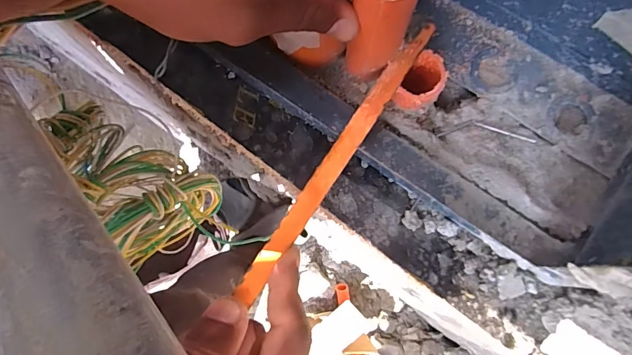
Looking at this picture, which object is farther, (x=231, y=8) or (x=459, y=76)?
(x=459, y=76)

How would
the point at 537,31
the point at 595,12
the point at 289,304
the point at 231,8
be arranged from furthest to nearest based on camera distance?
1. the point at 537,31
2. the point at 595,12
3. the point at 289,304
4. the point at 231,8

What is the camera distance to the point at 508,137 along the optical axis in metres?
0.254

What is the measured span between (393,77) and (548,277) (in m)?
0.137

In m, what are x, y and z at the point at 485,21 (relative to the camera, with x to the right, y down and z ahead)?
(0.109, -0.101, 0.264)

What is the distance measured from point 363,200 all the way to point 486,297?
0.086 metres

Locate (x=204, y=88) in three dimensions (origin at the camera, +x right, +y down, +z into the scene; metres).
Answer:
(-0.071, -0.057, 0.261)

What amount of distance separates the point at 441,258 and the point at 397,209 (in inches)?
1.45

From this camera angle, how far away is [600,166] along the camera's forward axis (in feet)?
0.804

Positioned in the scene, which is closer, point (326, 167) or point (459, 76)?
point (326, 167)

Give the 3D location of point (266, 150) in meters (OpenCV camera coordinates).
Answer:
(-0.030, -0.016, 0.249)

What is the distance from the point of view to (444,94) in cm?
27.3

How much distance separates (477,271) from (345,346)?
0.759 meters

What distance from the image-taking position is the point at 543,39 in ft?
0.818

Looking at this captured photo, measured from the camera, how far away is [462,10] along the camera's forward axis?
0.266 meters

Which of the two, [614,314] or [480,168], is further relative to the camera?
[480,168]

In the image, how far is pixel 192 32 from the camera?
18.1 cm

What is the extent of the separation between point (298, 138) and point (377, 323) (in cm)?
100.7

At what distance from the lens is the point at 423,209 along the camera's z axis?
9.50 inches

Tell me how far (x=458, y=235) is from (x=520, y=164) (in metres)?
0.061

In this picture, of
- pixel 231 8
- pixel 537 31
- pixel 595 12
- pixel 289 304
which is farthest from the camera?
pixel 537 31

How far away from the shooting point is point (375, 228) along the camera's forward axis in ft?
0.780

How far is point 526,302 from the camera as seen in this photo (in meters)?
0.226
